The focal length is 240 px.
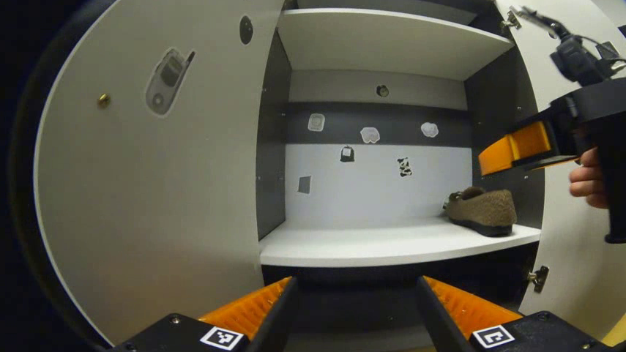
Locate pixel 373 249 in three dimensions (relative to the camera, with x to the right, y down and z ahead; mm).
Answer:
(83, 120, 309)

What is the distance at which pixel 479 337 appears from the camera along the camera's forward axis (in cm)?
5.1

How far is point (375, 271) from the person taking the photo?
498 mm

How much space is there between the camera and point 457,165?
513mm

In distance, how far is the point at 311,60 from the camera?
19.97 inches

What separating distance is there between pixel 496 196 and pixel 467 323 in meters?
0.294

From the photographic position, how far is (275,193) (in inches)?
18.80

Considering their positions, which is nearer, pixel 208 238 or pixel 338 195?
pixel 208 238

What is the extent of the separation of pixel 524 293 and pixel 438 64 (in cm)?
60.5

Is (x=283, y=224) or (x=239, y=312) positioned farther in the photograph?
(x=283, y=224)

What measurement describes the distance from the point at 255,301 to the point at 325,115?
0.502 metres

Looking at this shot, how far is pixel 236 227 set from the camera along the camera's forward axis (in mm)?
224

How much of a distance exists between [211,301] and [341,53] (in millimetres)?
554

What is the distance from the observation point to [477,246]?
0.861ft

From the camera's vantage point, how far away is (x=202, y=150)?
0.167m

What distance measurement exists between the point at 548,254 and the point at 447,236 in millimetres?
195

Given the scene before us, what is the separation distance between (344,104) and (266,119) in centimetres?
23.6

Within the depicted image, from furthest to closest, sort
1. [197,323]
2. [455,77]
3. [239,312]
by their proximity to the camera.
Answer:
[455,77] > [239,312] > [197,323]

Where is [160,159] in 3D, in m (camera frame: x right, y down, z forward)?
(-0.092, -0.011, 0.118)

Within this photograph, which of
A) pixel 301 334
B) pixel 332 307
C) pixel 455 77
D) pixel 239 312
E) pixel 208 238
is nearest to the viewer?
pixel 239 312

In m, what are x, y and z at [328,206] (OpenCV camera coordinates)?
(0.036, 0.083, 0.553)

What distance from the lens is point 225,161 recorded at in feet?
0.678

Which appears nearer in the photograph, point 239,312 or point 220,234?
point 239,312
